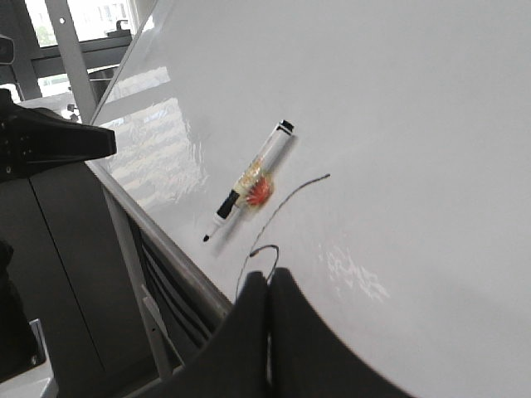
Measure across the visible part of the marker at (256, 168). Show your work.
Physical size ≈ 13.8 cm
Edge pixels: (206, 240), (289, 123)
Apparent size = √((289 − 206)² + (240 − 123)²) = 143 px
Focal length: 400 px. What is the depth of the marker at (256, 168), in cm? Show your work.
Depth = focal length × physical size / apparent size = 400 × 13.8 / 143 = 38.6 cm
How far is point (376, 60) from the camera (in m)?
0.35
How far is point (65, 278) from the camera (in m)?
1.05
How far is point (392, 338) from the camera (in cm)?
25.8
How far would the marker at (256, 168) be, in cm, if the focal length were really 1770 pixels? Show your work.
Depth = focal length × physical size / apparent size = 1770 × 13.8 / 143 = 170.8 cm
